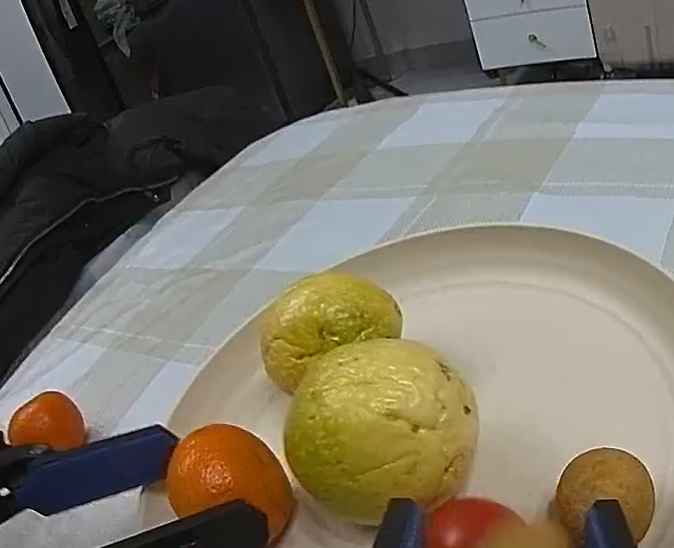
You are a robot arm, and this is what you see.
From where the picture was taken, point 184,367 is about 12.6 inches away.
From the lens, point 159,520 is about 7.7 inches away.
From the camera's viewpoint, the closer of point 337,114 and point 237,76 is point 337,114.
Straight-line distance, point 237,76 to point 268,494: 102.8 inches.
Measured in 3D, the distance from point 159,520 to point 515,35 is 80.4 inches.
